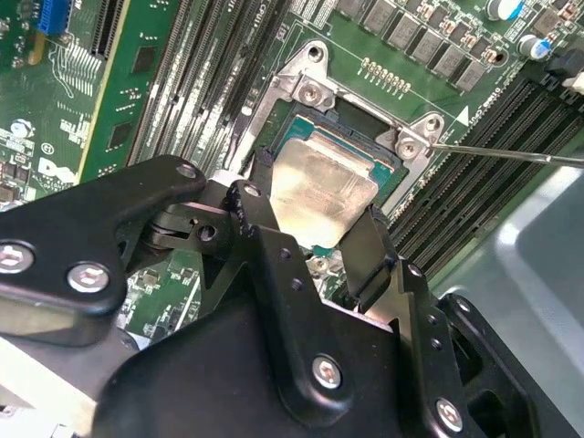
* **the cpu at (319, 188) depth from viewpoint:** 5.6 inches
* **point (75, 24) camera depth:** 5.1 inches
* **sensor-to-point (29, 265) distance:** 2.2 inches
